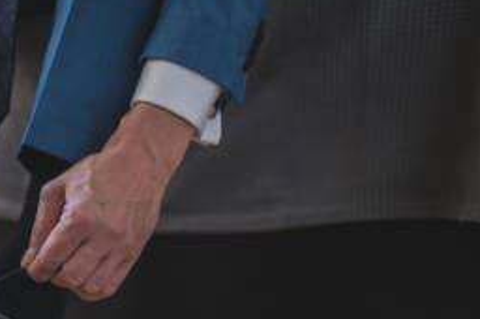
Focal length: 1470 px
Q: depth from camera for the surface at (x=120, y=128)
Use centimetres. No need to be exact.
A: 126 cm
Q: What distance is the white shirt cuff at pixel (x=182, y=96) from the camera at, in centimetres? No need to be exact.
A: 125 cm
Q: Say the depth of the surface at (x=347, y=306). Use centimetres. No need to be exact.
A: 156 cm
Q: In this picture, how far from the camera is the surface at (x=295, y=166), in centimetres? No need to be exact.
A: 154 cm
Q: I'm checking: the surface at (x=164, y=274) further than 100 cm from the camera? Answer yes or no.
A: Yes
Q: What is the distance between the surface at (x=164, y=274) and the white shirt cuff at pixel (x=182, y=96), measured point to point, in centimetres? No need to be exact.
A: 48 cm
